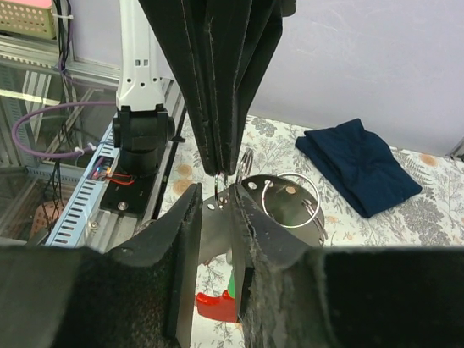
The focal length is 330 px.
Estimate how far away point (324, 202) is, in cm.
61.4
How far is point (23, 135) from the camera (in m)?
0.592
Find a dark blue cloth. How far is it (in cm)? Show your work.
Position in the image: (353, 157)
Edge pixels: (326, 128), (396, 204)
Span in pixels = √((396 − 326)² + (204 − 128)²) = 103 px
True span ≈ 20.9 cm
Depth = focal length × true span / span in pixels = 330 × 20.9 / 103 = 67.0 cm
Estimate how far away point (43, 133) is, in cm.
60.7
